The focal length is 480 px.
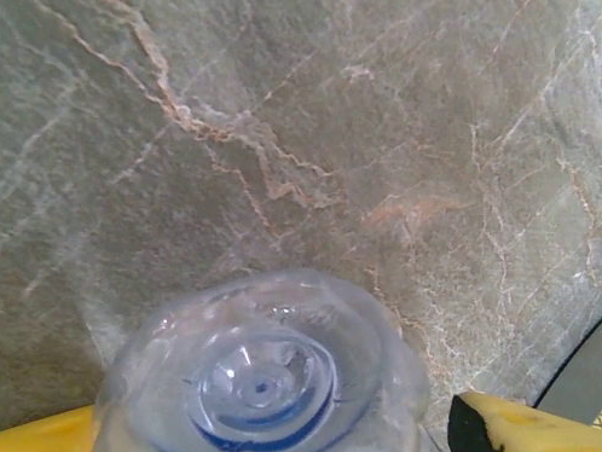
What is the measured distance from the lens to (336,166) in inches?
3.51

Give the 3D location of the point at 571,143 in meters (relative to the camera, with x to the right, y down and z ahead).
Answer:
(0.065, -0.020, 0.116)

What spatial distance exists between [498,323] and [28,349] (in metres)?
0.115

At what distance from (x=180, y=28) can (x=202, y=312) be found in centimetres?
4.7

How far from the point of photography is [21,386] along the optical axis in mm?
78

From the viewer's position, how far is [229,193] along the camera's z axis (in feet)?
0.269

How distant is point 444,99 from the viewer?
94mm

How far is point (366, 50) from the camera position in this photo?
0.273 feet

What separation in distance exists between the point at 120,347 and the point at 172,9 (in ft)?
0.187

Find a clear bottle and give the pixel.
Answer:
(271, 405)

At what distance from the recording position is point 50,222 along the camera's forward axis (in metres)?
0.071

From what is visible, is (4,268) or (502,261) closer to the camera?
(4,268)

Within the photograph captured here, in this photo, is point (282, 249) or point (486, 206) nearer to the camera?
point (282, 249)

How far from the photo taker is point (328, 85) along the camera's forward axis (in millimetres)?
82

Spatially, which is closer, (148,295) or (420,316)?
(148,295)

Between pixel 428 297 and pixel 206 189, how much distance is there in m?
0.063

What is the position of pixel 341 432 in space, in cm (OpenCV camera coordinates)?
(0.7, 3.4, 7.7)

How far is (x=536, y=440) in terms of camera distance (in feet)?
0.229
